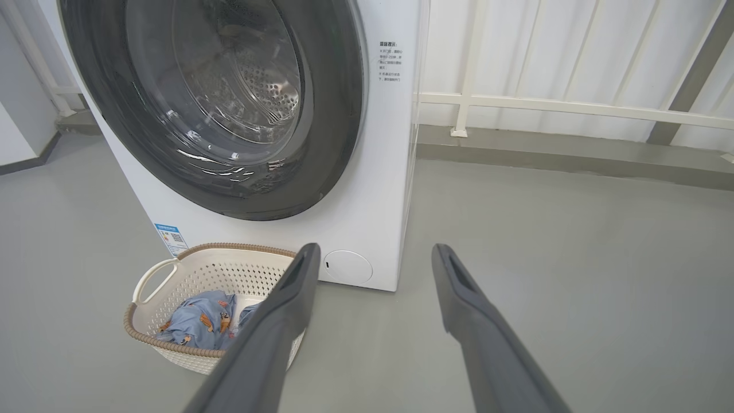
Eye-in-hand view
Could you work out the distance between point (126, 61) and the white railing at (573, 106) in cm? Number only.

129.3

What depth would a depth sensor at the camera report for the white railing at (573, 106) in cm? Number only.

102.1

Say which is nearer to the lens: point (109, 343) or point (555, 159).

point (109, 343)

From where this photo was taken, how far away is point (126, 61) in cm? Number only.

41.9

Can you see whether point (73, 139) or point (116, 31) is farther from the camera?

point (73, 139)

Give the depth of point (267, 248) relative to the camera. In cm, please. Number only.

56.0

